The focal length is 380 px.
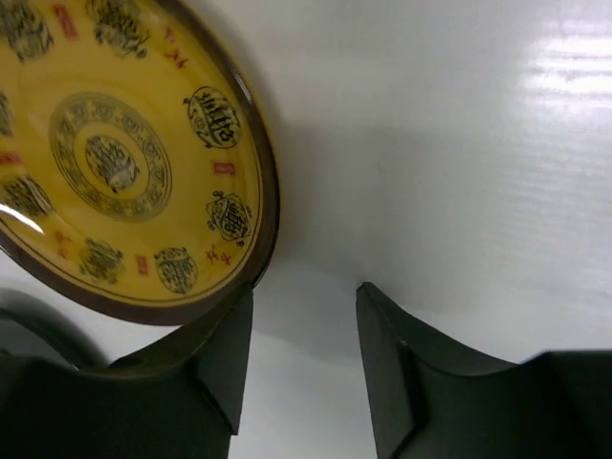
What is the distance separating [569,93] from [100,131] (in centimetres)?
15.9

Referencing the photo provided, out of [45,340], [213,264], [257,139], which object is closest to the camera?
[257,139]

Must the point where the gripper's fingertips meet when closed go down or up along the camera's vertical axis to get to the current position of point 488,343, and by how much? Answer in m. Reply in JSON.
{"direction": "down", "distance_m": 0.019}

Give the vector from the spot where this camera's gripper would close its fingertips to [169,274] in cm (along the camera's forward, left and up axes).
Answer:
(1.5, 6.0, 0.4)

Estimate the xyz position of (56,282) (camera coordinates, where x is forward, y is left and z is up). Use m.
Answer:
(0.184, 0.126, -0.024)

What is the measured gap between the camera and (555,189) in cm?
10.9

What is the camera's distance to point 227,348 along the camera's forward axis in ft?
0.311

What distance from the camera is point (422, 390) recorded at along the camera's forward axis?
6.4 cm

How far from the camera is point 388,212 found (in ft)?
0.426

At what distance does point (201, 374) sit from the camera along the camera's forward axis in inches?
2.83

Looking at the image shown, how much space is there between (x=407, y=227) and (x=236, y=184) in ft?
0.207

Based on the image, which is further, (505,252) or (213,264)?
(213,264)

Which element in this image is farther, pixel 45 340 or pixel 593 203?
pixel 45 340

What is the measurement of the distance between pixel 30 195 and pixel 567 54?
210mm

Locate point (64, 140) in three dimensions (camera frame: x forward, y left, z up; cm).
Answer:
(15.4, 10.3, 3.9)

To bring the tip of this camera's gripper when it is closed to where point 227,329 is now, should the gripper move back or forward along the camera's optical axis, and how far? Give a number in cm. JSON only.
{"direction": "back", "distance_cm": 5.1}

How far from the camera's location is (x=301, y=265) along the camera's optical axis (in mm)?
151

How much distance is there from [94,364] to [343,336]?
0.178 meters

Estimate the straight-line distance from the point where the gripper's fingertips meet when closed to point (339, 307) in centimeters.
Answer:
1.7

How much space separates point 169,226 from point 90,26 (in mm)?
76

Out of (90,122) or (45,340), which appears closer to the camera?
(90,122)

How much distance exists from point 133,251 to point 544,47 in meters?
0.166

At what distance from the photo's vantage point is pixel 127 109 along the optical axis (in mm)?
139

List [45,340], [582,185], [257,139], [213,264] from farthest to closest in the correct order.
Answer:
1. [45,340]
2. [213,264]
3. [257,139]
4. [582,185]

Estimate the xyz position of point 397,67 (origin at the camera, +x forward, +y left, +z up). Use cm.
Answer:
(11.0, -2.5, 4.9)

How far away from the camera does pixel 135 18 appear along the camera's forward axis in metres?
0.123

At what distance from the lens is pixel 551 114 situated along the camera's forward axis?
0.102 m
